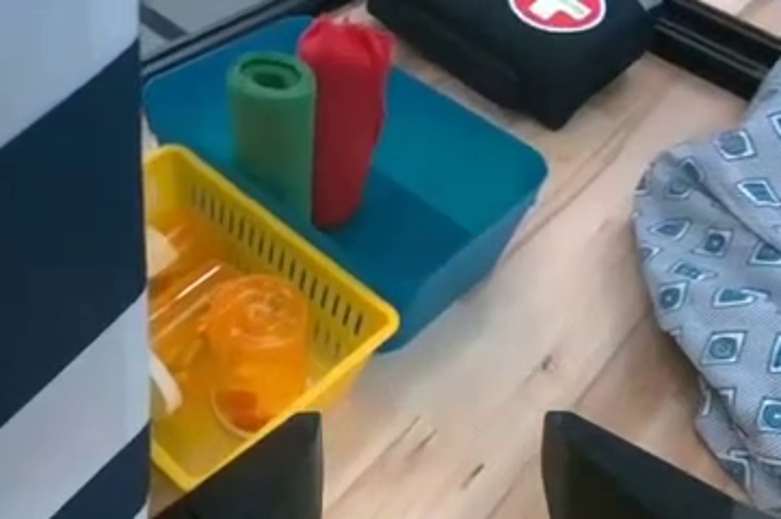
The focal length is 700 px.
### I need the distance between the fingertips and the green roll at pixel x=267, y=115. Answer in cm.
The green roll at pixel x=267, y=115 is 23.5 centimeters away.

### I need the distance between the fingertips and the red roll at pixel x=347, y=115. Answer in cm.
The red roll at pixel x=347, y=115 is 26.3 centimeters away.

